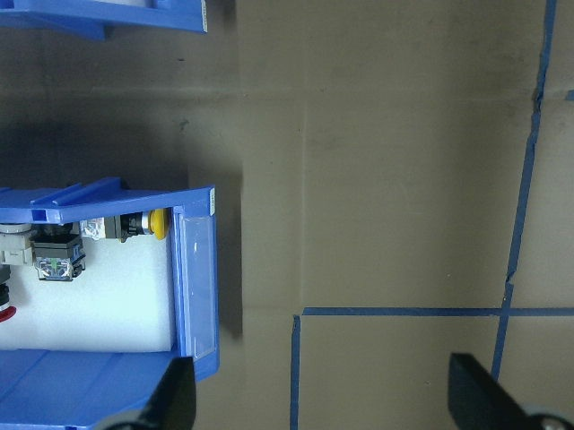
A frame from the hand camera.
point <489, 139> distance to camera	427 mm
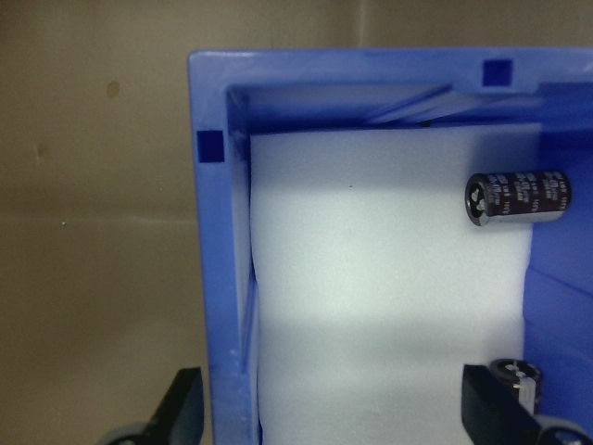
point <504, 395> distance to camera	122 mm
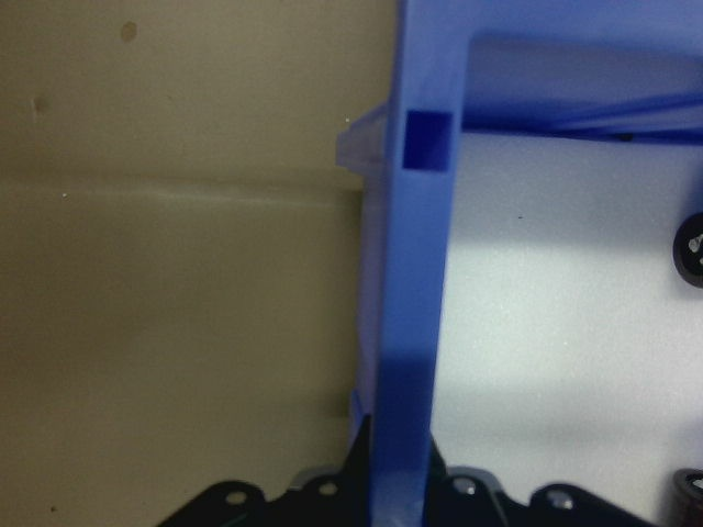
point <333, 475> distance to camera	117 mm
